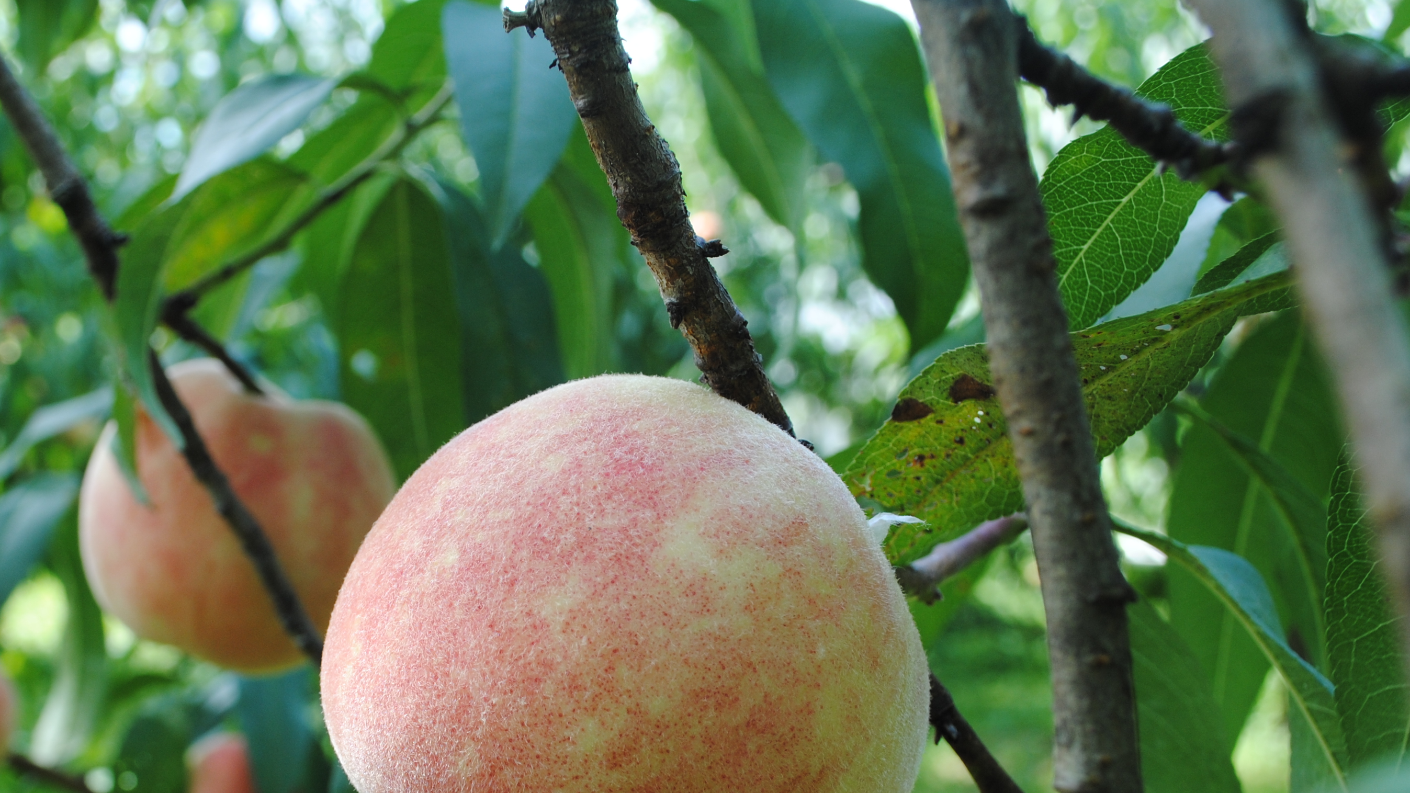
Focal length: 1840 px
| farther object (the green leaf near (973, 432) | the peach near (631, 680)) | green leaf |
